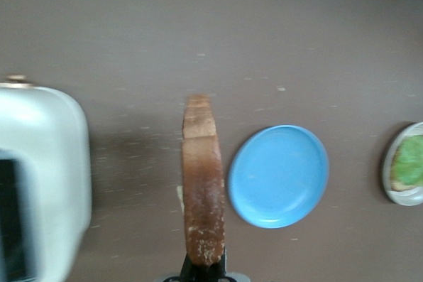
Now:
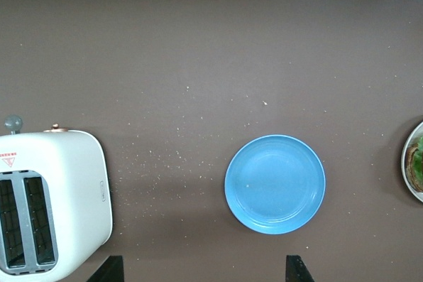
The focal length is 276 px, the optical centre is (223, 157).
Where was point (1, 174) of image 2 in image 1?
out of view
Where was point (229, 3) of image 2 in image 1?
out of view
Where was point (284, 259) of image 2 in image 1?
[272, 252]
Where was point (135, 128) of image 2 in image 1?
[129, 96]
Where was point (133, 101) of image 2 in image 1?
[130, 61]
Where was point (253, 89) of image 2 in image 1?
[271, 70]
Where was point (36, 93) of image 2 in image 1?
out of view
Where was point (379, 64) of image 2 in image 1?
[384, 67]
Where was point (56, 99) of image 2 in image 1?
[11, 35]
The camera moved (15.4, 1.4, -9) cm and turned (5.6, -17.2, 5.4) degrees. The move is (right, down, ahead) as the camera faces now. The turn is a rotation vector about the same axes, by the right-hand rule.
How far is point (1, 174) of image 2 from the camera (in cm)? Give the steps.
In image 1: out of view, so can't triangulate
Depth by eye ~ 37.8 cm
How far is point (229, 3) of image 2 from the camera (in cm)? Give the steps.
In image 1: out of view, so can't triangulate
Depth by eye ~ 52.0 cm
